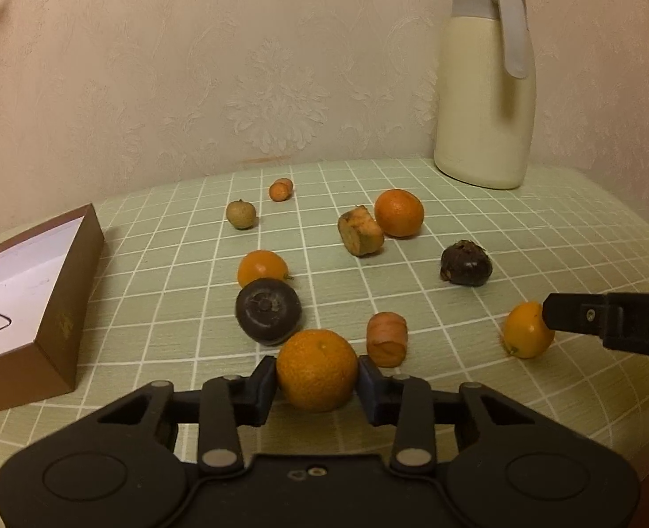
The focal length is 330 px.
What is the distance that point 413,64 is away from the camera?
1.293 ft

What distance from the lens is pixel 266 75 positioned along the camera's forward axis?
380 mm

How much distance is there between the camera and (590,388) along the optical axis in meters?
0.137

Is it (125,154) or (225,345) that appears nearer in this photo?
(225,345)

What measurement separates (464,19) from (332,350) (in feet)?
1.257

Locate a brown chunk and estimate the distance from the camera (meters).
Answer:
(361, 230), 0.235 meters

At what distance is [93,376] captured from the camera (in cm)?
16.2

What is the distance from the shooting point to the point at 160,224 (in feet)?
1.053

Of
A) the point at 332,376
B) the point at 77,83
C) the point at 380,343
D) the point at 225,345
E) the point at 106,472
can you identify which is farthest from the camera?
the point at 77,83

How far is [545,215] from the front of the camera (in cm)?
31.5

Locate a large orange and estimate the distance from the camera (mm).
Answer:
(317, 370), 125 mm

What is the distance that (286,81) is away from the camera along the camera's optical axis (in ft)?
1.281

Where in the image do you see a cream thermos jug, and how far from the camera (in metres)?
[485,117], 0.319 metres

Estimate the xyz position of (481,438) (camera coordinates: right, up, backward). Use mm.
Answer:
(36, -39, -61)

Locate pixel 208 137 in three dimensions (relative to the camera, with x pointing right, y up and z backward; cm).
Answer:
(-15.9, 17.7, -41.4)

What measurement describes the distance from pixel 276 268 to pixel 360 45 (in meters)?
0.350

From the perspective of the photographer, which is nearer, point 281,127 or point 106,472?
point 106,472

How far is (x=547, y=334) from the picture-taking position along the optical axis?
0.497 feet

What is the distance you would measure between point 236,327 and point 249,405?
10.4cm

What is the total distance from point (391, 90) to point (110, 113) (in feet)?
1.305

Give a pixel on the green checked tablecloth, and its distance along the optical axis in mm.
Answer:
(458,215), 309 mm
